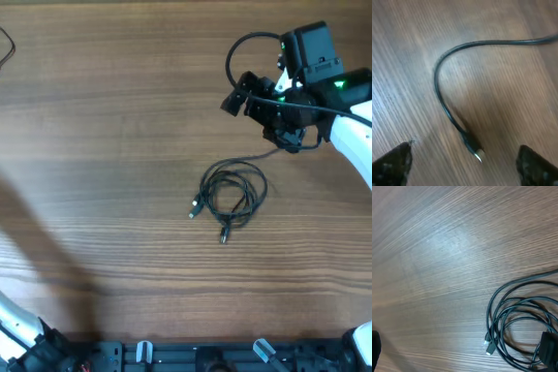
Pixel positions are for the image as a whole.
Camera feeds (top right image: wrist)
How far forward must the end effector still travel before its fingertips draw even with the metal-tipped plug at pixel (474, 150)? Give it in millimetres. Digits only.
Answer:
38
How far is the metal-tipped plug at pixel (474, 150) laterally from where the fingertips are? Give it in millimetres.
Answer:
7 right
